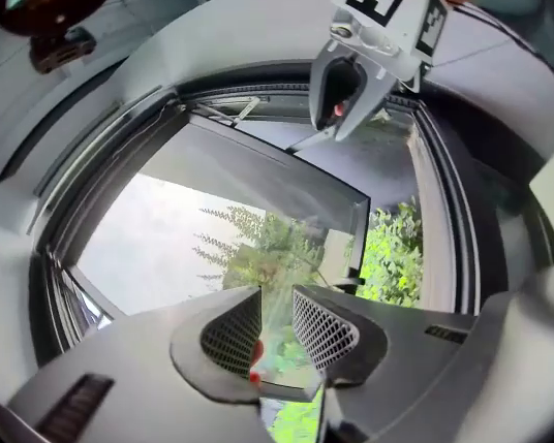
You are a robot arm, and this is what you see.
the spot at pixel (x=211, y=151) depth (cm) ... 49.0
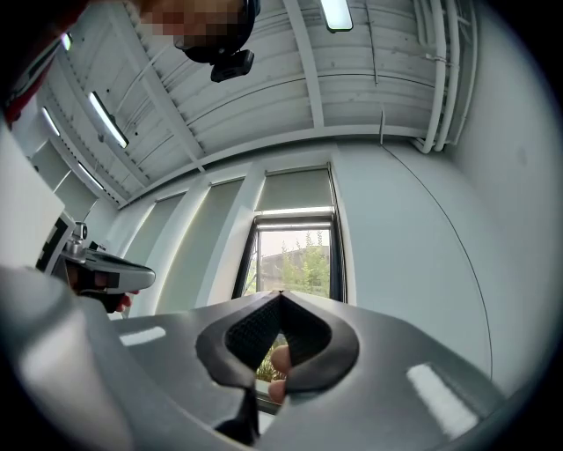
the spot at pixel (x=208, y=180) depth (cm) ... 174.9
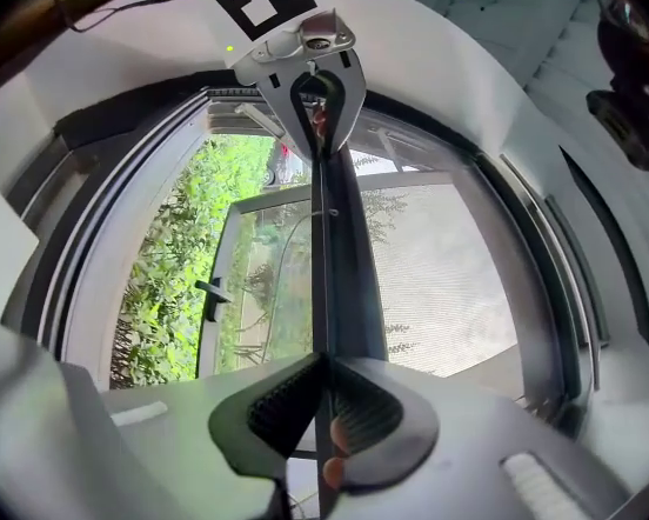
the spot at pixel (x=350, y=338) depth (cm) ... 10.8
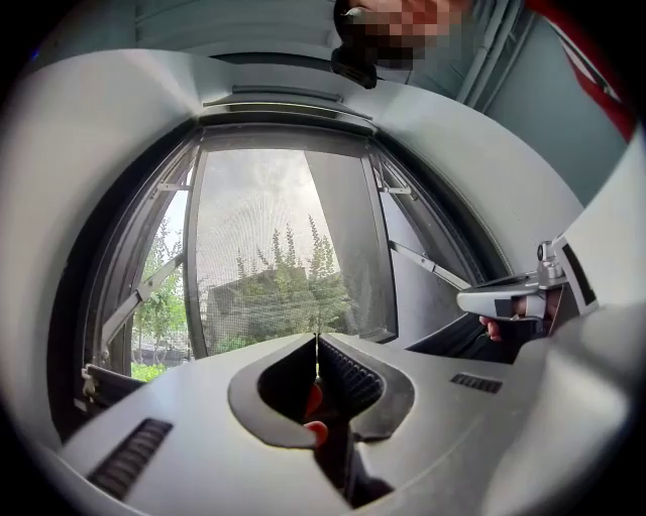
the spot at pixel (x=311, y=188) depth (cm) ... 52.4
